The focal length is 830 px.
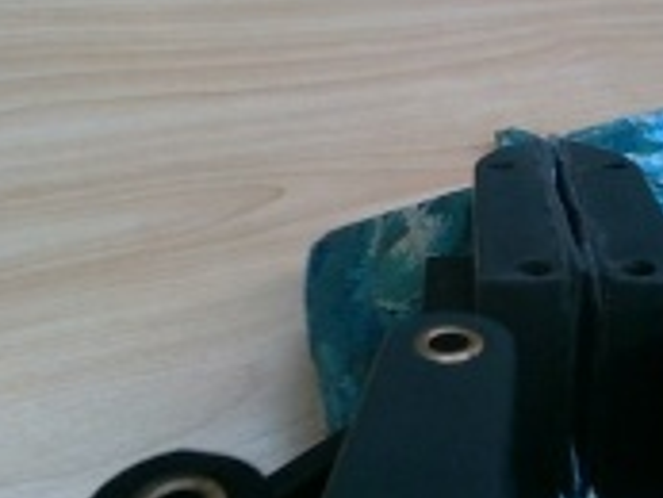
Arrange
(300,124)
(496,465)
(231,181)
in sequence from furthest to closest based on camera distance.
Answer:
(300,124) > (231,181) > (496,465)

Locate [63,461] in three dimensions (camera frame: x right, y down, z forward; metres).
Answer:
(-0.060, 0.048, 0.208)

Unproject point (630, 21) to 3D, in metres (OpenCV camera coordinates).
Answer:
(0.138, -0.106, 0.364)

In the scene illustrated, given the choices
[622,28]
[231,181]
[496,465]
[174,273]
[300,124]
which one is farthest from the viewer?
[622,28]

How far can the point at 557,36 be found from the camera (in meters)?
0.346

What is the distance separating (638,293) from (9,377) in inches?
7.07

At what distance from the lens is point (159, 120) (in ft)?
0.929

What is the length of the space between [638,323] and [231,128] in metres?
0.222

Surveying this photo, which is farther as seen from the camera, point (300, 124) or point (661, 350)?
point (300, 124)

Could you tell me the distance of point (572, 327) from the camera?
8.1cm

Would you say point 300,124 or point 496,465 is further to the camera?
point 300,124

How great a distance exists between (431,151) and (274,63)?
2.71 inches

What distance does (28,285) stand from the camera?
0.238 metres

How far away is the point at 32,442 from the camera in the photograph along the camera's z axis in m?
0.210

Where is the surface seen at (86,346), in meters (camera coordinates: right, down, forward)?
(-0.061, 0.024, 0.227)

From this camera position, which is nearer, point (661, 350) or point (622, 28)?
point (661, 350)

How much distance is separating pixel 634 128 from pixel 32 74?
0.701 feet

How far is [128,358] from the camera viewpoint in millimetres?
226

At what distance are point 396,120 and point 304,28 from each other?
0.060 meters

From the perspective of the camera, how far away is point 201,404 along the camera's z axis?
0.720ft

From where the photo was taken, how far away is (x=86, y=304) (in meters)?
0.235

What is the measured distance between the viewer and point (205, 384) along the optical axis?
223 mm

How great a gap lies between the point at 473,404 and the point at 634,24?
0.341 meters
